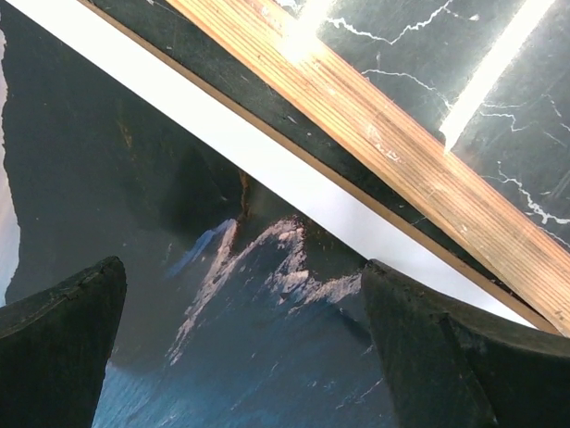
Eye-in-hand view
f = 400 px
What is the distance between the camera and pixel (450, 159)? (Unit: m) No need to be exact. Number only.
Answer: 0.14
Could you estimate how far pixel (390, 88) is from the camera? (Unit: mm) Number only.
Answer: 142
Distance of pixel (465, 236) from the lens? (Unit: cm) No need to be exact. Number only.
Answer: 14
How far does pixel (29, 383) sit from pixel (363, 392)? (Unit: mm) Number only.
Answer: 140
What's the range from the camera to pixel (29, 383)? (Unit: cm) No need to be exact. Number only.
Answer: 8
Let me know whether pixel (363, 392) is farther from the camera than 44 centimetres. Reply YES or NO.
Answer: NO
